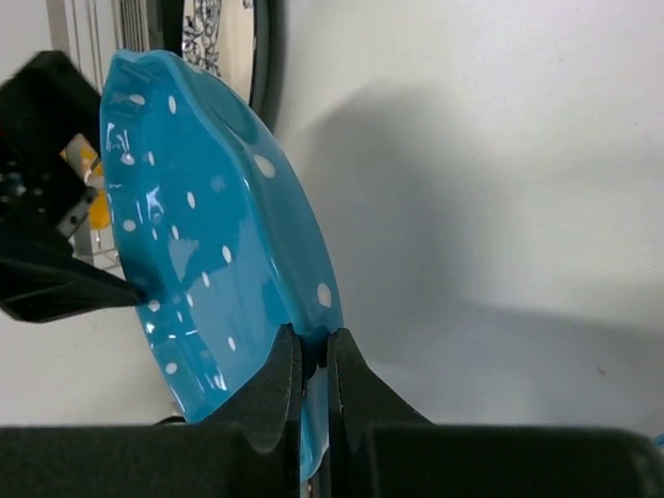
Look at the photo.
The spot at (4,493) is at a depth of 3.0 cm.
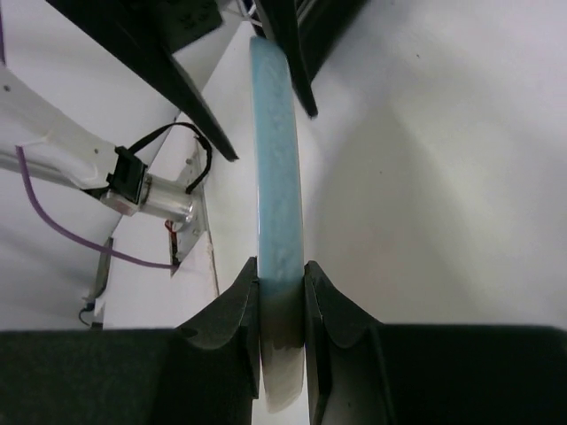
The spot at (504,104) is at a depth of 22.9 cm.
